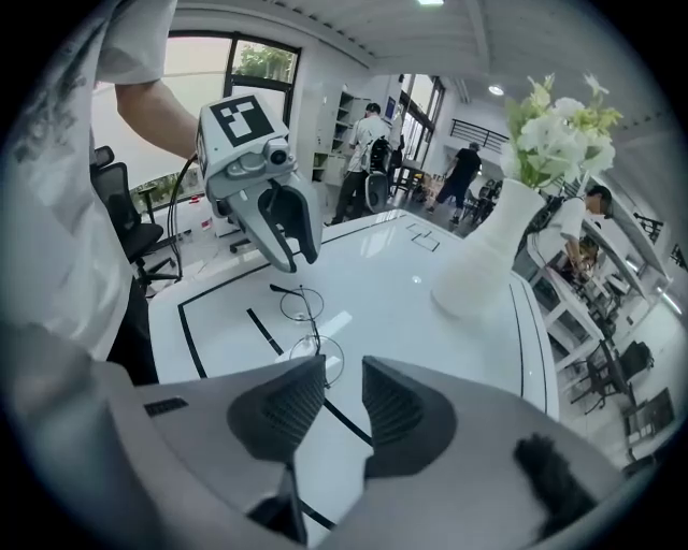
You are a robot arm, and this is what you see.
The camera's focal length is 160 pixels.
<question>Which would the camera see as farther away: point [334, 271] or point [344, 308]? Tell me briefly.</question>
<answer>Of point [334, 271] and point [344, 308], the camera is farther from point [334, 271].</answer>
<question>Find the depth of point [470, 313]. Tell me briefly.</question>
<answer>The distance between the lens and point [470, 313] is 20.7 centimetres.</answer>
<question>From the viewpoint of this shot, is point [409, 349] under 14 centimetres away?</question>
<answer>No</answer>
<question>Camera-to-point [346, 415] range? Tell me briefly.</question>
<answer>Looking through the camera, point [346, 415] is about 12.2 centimetres away.</answer>
